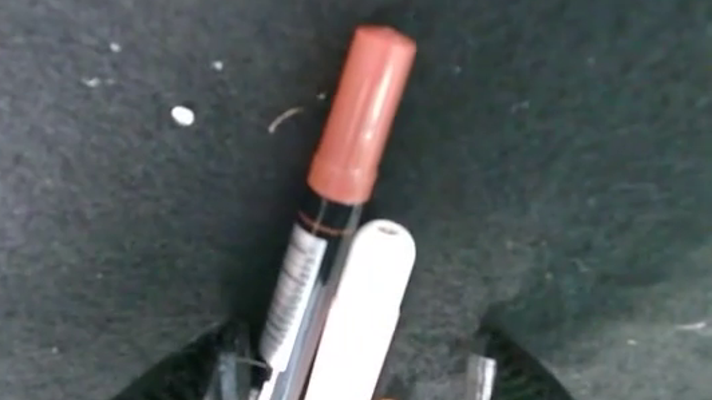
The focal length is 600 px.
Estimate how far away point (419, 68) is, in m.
0.104
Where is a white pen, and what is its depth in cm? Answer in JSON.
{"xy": [360, 325], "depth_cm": 11.9}
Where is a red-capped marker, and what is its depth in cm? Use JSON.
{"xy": [349, 151], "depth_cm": 10.3}
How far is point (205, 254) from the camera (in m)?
0.120
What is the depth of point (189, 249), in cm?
11.9
